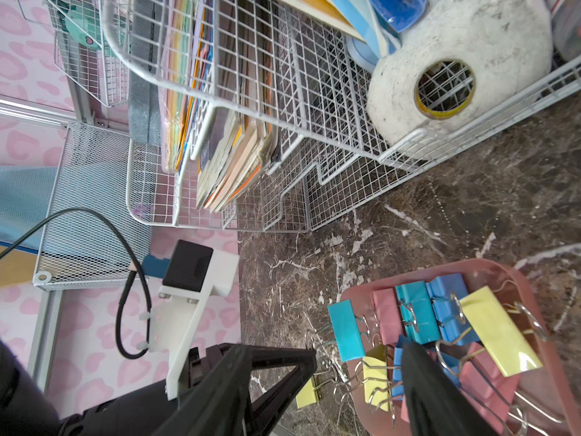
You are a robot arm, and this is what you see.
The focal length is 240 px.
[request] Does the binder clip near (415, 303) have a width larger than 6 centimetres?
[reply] No.
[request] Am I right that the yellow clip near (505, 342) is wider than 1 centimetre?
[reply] Yes.
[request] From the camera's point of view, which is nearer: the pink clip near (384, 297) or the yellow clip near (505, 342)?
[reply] The yellow clip.
